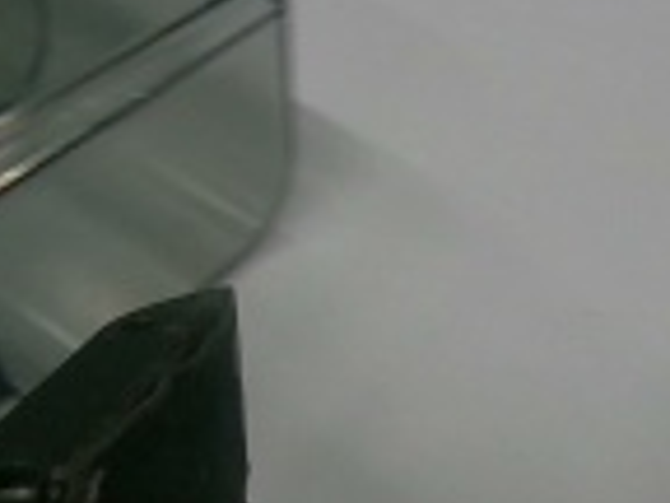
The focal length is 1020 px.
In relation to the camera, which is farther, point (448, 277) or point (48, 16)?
point (48, 16)

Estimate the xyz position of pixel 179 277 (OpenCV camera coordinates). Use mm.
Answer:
(-24, 4, 169)

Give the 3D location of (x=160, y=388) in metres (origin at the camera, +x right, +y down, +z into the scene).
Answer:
(-0.013, 0.010, 0.078)

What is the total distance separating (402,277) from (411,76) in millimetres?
56

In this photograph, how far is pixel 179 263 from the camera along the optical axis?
167mm

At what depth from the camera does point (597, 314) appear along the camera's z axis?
0.562 feet

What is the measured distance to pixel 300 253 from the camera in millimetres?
182

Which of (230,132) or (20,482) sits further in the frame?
(230,132)

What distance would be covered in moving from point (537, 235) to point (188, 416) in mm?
114

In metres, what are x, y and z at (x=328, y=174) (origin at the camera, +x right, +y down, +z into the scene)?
(0.000, -0.014, 0.197)

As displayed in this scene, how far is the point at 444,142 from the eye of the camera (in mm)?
202

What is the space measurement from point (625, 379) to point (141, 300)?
7.8 centimetres

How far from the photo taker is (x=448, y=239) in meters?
0.184

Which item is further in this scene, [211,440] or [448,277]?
[448,277]

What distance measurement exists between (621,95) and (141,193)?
11.0 cm

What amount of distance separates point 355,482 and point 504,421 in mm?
25

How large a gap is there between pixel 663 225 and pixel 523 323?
37mm

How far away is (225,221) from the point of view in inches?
6.73

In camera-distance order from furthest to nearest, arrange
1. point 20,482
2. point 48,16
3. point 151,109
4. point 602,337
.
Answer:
1. point 48,16
2. point 602,337
3. point 151,109
4. point 20,482

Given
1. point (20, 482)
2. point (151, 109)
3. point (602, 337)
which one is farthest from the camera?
point (602, 337)

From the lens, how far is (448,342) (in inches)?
6.62

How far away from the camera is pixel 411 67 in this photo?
0.717 ft

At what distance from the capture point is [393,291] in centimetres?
17.6
